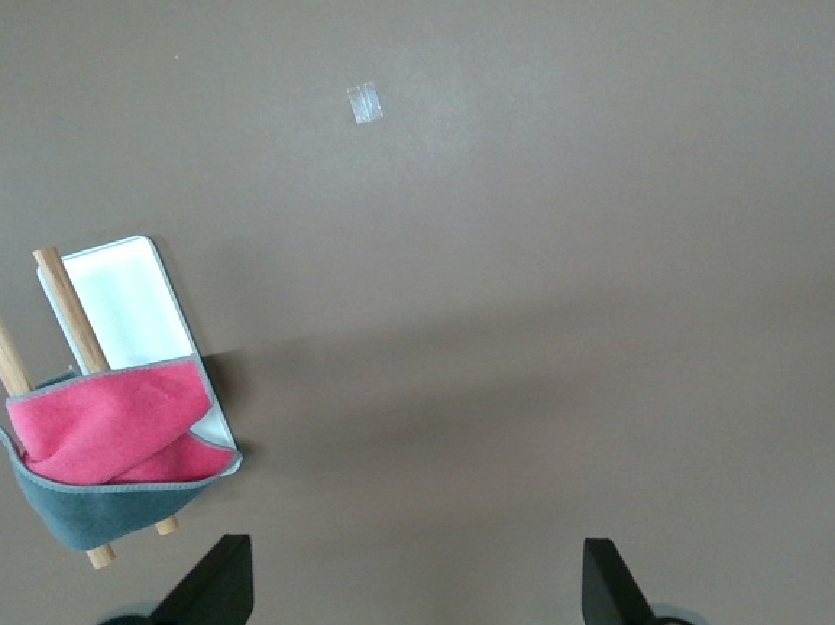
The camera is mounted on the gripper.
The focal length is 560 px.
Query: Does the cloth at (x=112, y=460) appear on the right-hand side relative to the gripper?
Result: No
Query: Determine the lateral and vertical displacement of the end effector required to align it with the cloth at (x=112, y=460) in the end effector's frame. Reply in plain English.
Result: Move the gripper 248 mm left and 53 mm down.
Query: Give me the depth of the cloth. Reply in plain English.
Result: Roughly 417 mm.
